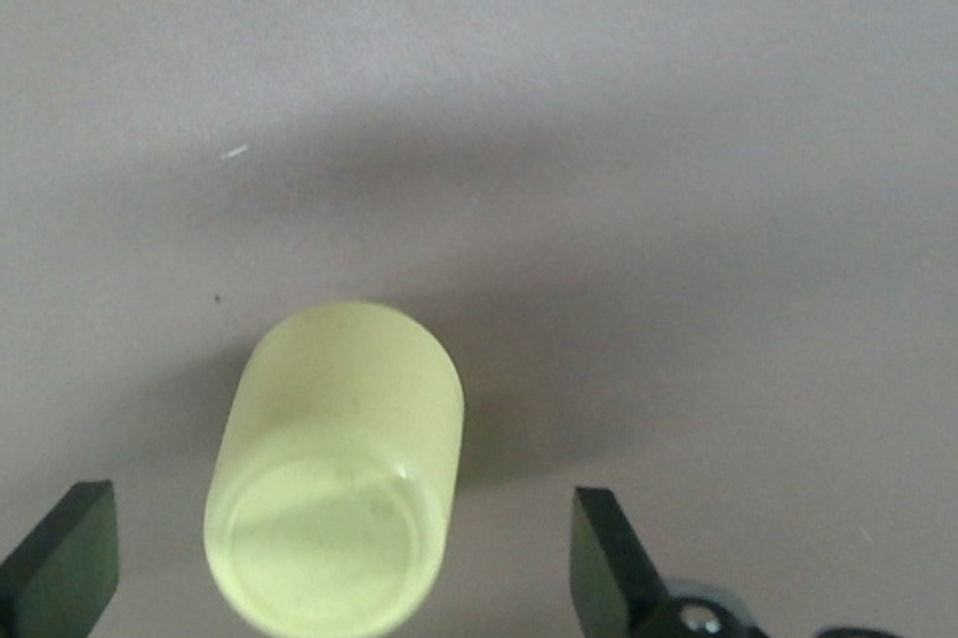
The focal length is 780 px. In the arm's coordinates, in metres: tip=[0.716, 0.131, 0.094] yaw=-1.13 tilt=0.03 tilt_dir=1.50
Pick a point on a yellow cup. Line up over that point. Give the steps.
Yellow cup: pixel (335, 475)
Spot straight below the gripper: (355, 488)
Offset right in the picture ≈ -0.005 m
Offset up in the picture ≈ 0.003 m
Picture right, in the arm's axes = (cos(yaw), sin(yaw)) = (cos(-1.13), sin(-1.13)) = (0.427, -0.904)
Picture up, in the arm's axes = (-sin(yaw), cos(yaw)) = (0.904, 0.427)
Move = offset right × picture right + offset up × picture up = -0.005 × (0.427, -0.904) + 0.003 × (0.904, 0.427) = (0.001, 0.006) m
Goal = tip + move = (0.716, 0.131) + (0.001, 0.006) = (0.717, 0.137) m
Distance to move = √(0.001² + 0.006²) = 0.006 m
Lined up already (within 0.02 m)? 0.006 < 0.02, so yes
